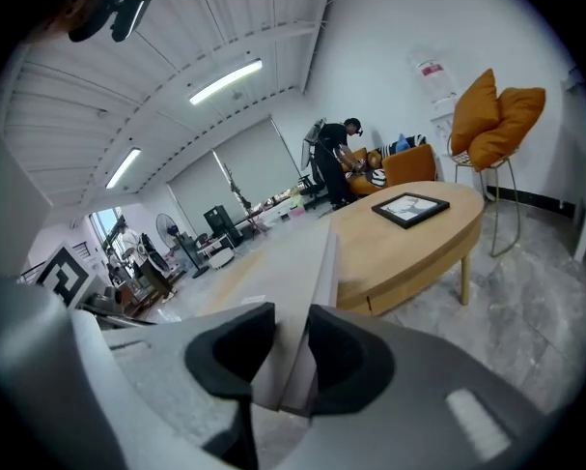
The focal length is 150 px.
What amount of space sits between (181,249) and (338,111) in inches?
188.76

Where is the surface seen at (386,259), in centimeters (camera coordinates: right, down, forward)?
(18.4, 4.8, 25.7)

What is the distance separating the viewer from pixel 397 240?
288 mm

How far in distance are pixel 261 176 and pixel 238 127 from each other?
1.41 metres

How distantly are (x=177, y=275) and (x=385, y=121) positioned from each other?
5571 millimetres

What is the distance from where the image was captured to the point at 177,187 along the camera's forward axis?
3.55 metres

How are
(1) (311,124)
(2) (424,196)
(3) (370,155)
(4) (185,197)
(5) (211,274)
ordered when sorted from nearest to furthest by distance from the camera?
1. (2) (424,196)
2. (3) (370,155)
3. (5) (211,274)
4. (1) (311,124)
5. (4) (185,197)

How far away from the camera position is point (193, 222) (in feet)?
12.98

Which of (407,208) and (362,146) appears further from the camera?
(362,146)

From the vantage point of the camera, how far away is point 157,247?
368.1 cm

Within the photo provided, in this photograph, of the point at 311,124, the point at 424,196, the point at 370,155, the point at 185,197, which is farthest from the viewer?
the point at 185,197

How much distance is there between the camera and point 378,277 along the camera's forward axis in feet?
0.76

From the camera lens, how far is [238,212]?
393.2 centimetres

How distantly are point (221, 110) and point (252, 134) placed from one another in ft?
3.17

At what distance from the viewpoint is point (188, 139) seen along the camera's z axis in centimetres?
282.8

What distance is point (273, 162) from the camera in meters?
3.53

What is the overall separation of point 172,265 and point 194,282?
1.97 meters

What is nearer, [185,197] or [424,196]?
[424,196]

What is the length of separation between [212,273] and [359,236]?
8.879ft

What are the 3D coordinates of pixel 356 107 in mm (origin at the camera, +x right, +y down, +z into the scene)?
(994, -1983, 1755)

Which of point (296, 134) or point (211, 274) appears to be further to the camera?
point (296, 134)

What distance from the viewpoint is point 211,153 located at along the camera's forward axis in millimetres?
3334

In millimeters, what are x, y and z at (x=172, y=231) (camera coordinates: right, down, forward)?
(-2379, -71, 2405)
